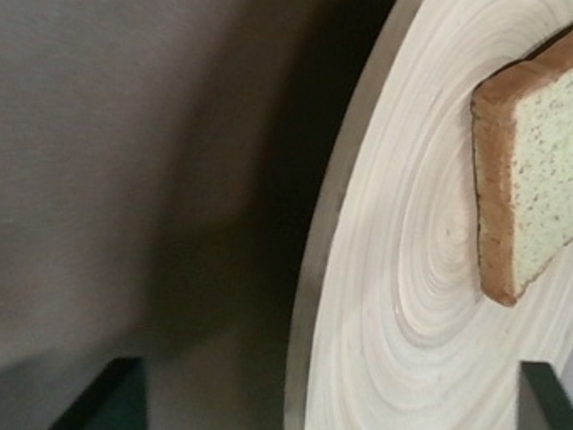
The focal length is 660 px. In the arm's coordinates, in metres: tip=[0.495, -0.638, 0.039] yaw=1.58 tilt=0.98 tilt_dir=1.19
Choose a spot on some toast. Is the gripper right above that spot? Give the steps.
Toast: at (570, 147)
Going straight down, the gripper lands at: (313, 391)
Gap right in the image ≈ 0.166 m
Gap up in the image ≈ 0.010 m
Image right, in the arm's axes = (cos(yaw), sin(yaw)) = (cos(1.58), sin(1.58)) = (-0.009, 1.000)
Image up, in the arm's axes = (-sin(yaw), cos(yaw)) = (-1.000, -0.009)
Move = gap right × image right + gap up × image up = 0.166 × (-0.009, 1.000) + 0.010 × (-1.000, -0.009) = (-0.011, 0.166) m
Goal = tip + move = (0.495, -0.638) + (-0.011, 0.166) = (0.484, -0.472) m
Distance to move = √((-0.011)² + 0.166²) = 0.166 m
Lined up (within 0.02 m)? 0.166 ≥ 0.02, so no
